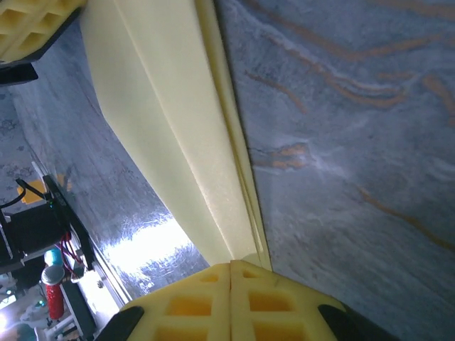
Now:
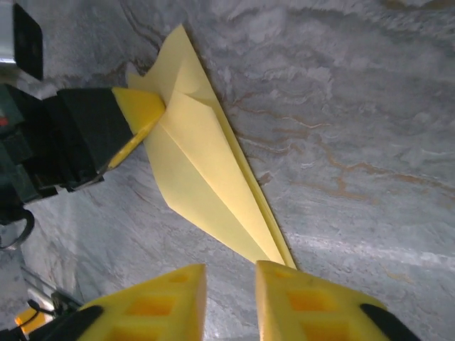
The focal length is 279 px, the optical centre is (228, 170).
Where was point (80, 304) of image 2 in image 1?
[64, 198]
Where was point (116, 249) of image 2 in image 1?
[79, 161]
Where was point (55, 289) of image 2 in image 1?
[47, 173]
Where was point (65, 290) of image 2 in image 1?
[53, 179]
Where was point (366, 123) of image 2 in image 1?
out of view
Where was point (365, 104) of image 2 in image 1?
out of view
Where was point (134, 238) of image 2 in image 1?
[91, 157]
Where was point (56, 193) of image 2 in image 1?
moved
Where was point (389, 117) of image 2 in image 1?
out of view
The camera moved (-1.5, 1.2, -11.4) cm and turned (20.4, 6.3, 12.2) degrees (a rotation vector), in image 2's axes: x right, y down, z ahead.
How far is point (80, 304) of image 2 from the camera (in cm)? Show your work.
Match in image 1: (64, 198)
Lens distortion: small
With the camera's turn undone = (64, 198) rotated by (-20.4, -6.3, -12.2) degrees = (16, 362)
Shift in x = 16 - 80 = -64 px
Pixels from centre = 16 - 228 = -212 px
Depth = (focal length * move right - pixels from centre * move ahead) / shift = (279 * (-1.5) - (-212) * (-11.4)) / (-64) = (-418.5 - 2416.8) / (-64) = -2835.3 / (-64) = 44.3 cm
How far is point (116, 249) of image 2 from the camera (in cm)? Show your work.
Match in image 1: (79, 161)
Lens distortion: small
With the camera's turn undone = (79, 161) rotated by (-20.4, -6.3, -12.2) degrees = (36, 308)
Shift in x = 36 - 116 = -80 px
Pixels from centre = 36 - 228 = -192 px
Depth = (focal length * move right - pixels from centre * move ahead) / shift = (279 * (-1.5) - (-192) * (-11.4)) / (-80) = (-418.5 - 2188.8) / (-80) = -2607.3 / (-80) = 32.6 cm
